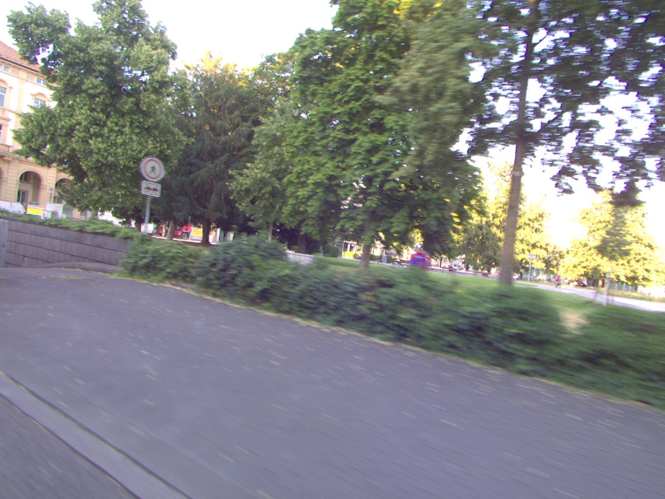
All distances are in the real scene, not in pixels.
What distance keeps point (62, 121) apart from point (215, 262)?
1640 centimetres

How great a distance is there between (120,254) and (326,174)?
826 cm

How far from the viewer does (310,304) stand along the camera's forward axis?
780 centimetres

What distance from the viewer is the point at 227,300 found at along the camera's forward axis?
8.84 m

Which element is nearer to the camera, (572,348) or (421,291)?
(572,348)

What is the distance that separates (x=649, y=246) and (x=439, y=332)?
286ft

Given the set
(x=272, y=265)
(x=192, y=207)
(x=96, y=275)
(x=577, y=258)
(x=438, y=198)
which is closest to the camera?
(x=272, y=265)

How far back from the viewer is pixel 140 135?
2234cm

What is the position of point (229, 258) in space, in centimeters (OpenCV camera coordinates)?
(-216, 18, 883)

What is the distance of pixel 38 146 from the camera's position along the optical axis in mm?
20893

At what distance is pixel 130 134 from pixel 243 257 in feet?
53.1

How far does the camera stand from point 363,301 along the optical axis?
7136mm

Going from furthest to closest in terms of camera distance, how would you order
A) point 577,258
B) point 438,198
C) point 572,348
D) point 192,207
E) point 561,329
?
point 577,258, point 192,207, point 438,198, point 561,329, point 572,348

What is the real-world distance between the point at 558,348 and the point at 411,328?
215 cm

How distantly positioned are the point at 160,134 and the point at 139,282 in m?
15.9

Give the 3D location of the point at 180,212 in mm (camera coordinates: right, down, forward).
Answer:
(-10018, -2329, 27872)

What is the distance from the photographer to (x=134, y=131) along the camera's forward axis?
21960 mm

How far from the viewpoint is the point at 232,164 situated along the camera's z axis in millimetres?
32968

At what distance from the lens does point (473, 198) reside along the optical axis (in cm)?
1705

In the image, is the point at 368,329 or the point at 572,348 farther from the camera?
the point at 368,329

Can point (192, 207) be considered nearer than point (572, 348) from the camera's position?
No

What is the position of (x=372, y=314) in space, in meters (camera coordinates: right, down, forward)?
(0.68, 1.07, 6.90)

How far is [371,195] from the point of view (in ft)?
55.7
